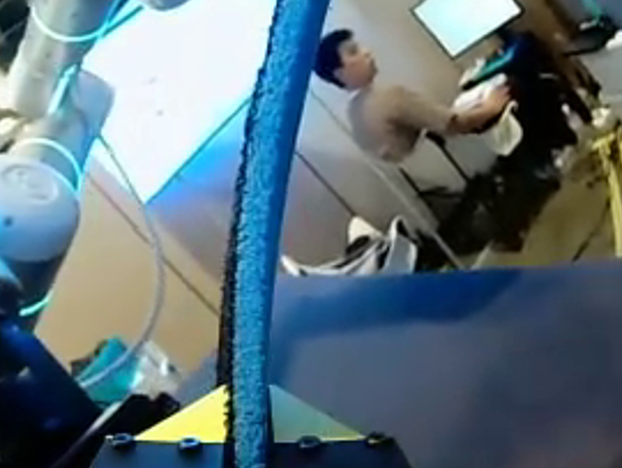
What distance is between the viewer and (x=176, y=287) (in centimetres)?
227.4

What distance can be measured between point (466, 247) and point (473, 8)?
3.938 ft

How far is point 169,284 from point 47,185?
2.007m

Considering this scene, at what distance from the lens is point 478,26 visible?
2261mm

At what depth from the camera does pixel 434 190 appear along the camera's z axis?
7.131ft

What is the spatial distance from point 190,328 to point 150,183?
29.63 inches

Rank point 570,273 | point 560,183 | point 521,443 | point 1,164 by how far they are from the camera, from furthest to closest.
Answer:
point 560,183 → point 570,273 → point 1,164 → point 521,443

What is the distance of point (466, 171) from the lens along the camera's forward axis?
2.023 m

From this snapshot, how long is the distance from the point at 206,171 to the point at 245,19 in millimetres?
731

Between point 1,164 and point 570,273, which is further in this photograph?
point 570,273

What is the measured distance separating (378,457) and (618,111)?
2155mm

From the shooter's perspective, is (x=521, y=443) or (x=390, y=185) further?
(x=390, y=185)

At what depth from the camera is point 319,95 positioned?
200.7 centimetres

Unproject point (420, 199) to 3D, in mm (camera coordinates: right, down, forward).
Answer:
(509, -155, 2218)

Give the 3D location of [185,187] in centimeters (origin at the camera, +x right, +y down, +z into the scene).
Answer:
(-57.0, -20.8, 216.0)

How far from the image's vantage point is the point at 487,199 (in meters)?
2.124

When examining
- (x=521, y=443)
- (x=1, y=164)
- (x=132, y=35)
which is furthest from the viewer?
(x=132, y=35)

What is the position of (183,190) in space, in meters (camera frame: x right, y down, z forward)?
(-0.581, -0.198, 2.162)

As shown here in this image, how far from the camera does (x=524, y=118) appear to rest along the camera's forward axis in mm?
2007

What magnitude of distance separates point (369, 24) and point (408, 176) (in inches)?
34.98

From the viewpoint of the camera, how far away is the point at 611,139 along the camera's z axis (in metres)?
1.905

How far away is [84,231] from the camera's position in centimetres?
217.2

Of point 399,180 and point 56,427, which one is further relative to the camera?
point 399,180
